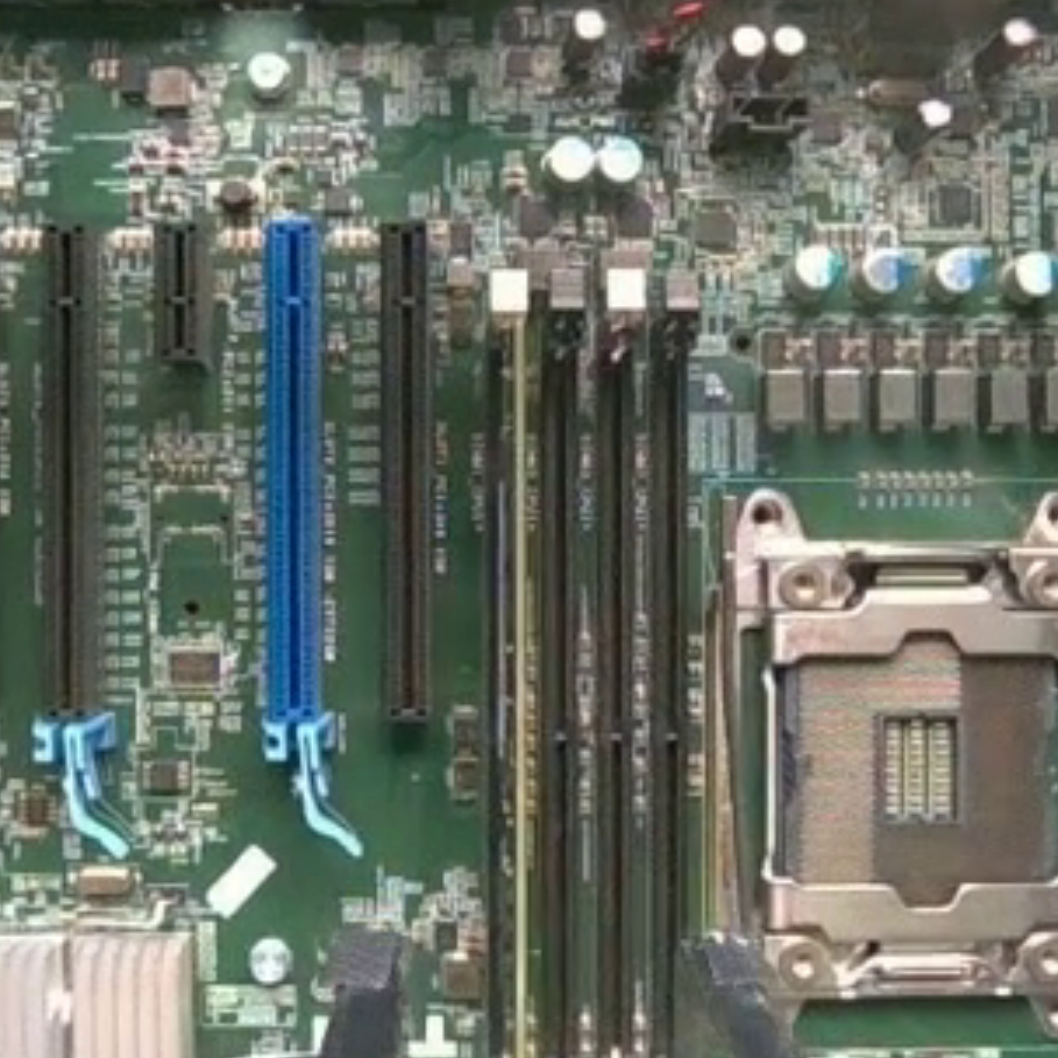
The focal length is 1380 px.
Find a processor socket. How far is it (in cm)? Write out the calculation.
Pixel: (934, 686)
Opposite edges: (915, 545), (929, 995)
Apparent span = √((929 − 915)² + (995 − 545)²) = 450 px
True span ≈ 8.4 cm
Distance from the camera = focal length × true span / apparent span = 1380 × 8.4 / 450 = 25.8 cm
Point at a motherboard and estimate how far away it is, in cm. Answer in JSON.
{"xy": [522, 473], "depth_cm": 25.4}
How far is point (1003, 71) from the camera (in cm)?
26.0
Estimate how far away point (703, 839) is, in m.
0.258
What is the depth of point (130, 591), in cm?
25.7
